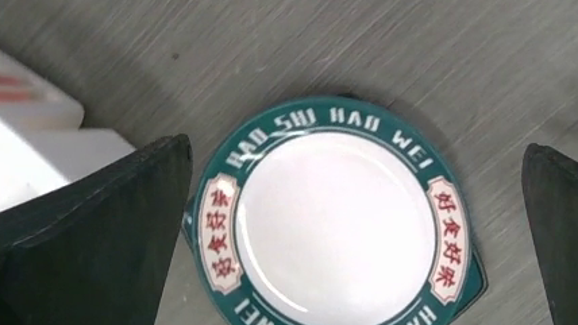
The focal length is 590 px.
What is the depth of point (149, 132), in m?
0.459
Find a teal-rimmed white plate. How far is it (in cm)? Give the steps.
Position in the image: (326, 220)
Edge pixels: (203, 279), (460, 194)
Apparent span = √((460 - 203)² + (279 - 194)²) = 271 px
Physical span ≈ 19.6 cm
Depth = focal length · physical span / apparent span = 590 · 19.6 / 271 = 42.7 cm
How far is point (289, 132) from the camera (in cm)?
41.3
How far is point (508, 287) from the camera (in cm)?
42.1
